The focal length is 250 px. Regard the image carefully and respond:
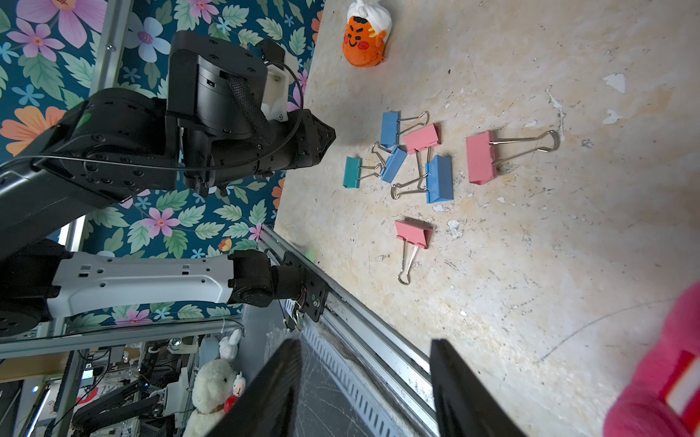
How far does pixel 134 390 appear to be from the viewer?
1.030m

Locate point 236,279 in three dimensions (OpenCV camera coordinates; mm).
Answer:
(-209, 105, 408)

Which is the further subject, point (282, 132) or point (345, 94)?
point (345, 94)

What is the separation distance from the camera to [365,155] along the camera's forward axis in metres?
0.431

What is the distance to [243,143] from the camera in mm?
238

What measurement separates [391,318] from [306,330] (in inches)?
8.74

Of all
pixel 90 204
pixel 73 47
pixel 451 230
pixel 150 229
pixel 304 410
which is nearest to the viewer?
pixel 90 204

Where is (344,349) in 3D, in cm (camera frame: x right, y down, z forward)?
(-2.6, 20.1, 38.6)

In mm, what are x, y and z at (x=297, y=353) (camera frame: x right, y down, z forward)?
(-24, 50, 93)

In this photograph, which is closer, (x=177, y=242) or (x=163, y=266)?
(x=163, y=266)

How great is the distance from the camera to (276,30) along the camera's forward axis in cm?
70.7

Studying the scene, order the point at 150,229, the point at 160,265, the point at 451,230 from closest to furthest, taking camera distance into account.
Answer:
the point at 451,230 < the point at 160,265 < the point at 150,229

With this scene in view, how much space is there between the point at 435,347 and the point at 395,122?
0.338m

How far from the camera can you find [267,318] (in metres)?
0.625

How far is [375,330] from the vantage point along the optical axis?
358 millimetres

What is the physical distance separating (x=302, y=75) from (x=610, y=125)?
763 millimetres

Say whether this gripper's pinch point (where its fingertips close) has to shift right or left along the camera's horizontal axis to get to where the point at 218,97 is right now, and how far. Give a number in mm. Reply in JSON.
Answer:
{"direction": "left", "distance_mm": 112}

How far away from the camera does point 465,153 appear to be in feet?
0.955

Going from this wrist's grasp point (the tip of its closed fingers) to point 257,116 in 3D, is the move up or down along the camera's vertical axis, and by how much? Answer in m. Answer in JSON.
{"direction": "up", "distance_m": 0.130}

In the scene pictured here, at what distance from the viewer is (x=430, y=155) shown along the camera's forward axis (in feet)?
1.080

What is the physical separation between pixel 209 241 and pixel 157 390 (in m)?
0.878

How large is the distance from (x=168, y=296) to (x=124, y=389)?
1.113m

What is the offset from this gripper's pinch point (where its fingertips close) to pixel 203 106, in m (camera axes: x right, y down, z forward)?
(-0.127, -0.130, 0.099)

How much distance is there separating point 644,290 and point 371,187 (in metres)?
0.313

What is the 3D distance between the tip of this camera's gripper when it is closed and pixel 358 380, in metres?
0.318

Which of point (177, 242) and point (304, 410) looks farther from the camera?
point (177, 242)

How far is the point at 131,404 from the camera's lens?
1004 mm
